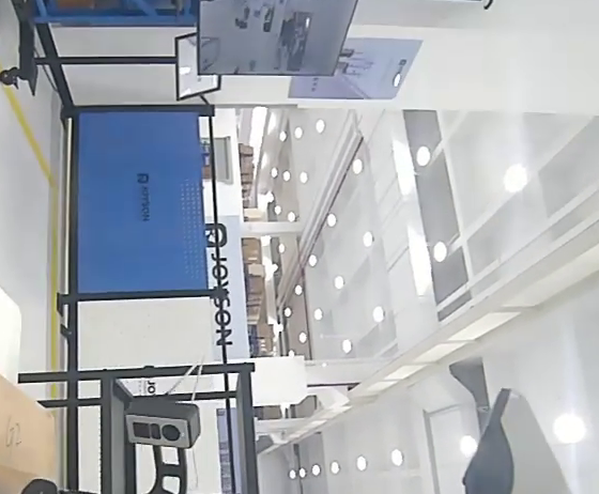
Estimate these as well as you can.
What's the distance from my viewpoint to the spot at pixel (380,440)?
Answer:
The depth is 6.044 m.
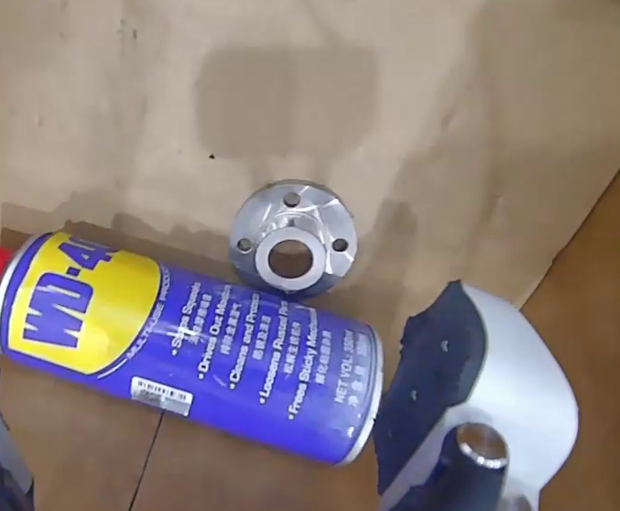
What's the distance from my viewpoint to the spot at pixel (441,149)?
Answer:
The depth is 0.194 m.
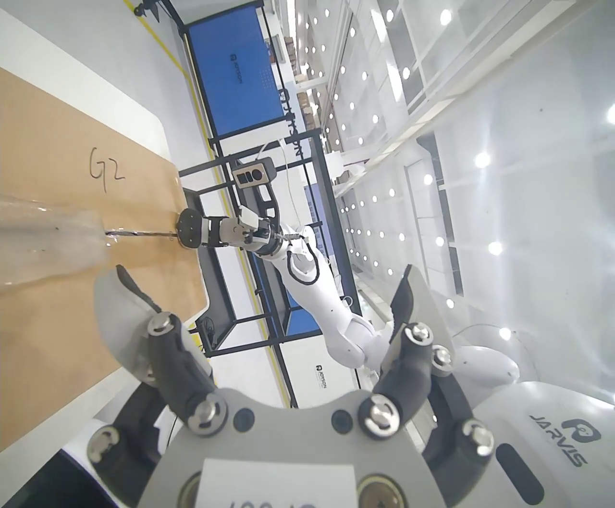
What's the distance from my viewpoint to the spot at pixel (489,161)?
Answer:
The depth is 3.810 m.
